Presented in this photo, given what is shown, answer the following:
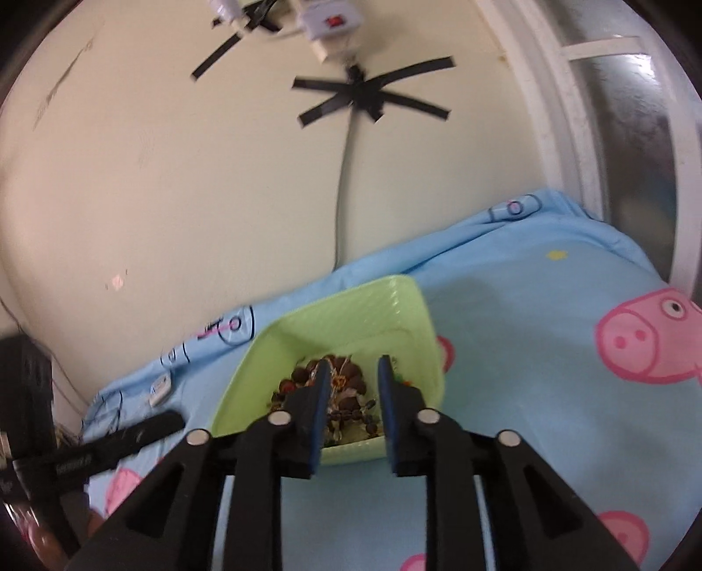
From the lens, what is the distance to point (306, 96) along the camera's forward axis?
0.269 metres

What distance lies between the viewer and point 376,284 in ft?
0.844

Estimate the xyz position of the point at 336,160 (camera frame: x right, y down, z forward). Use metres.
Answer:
(-0.021, -0.179, 0.313)

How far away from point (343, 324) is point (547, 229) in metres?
0.278

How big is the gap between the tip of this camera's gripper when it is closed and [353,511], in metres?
0.097

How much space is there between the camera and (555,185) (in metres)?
0.315

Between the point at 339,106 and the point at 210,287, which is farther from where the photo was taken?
the point at 210,287

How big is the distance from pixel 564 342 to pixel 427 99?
33.0 centimetres

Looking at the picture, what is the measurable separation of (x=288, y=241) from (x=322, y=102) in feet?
0.646

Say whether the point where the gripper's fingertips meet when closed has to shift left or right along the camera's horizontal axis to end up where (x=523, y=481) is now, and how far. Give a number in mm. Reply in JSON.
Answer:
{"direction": "right", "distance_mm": 42}

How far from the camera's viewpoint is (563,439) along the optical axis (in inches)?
4.13

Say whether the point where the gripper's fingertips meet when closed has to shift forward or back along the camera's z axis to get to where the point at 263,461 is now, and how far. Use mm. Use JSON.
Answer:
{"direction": "back", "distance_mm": 73}

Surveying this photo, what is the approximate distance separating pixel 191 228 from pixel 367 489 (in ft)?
1.264

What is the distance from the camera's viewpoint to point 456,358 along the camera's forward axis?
20.4 cm

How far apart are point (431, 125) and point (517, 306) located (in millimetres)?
257

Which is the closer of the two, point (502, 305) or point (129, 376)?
point (502, 305)

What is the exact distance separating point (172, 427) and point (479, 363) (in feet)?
0.749

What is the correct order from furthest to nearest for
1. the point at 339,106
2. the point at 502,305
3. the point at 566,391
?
1. the point at 339,106
2. the point at 502,305
3. the point at 566,391

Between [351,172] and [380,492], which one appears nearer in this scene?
[380,492]

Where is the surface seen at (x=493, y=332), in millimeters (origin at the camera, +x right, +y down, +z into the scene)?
(119, 27, 204)

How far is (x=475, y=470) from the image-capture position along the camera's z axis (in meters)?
0.061

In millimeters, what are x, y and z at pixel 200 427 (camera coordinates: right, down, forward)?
(-185, 154, 261)

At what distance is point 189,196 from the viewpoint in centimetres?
31.2

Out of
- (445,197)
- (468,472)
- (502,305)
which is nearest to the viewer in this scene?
(468,472)

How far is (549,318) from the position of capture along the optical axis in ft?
0.597

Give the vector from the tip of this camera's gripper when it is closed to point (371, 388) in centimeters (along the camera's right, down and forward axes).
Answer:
(1.4, 3.6, 8.2)

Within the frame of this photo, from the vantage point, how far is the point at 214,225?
1.104 ft
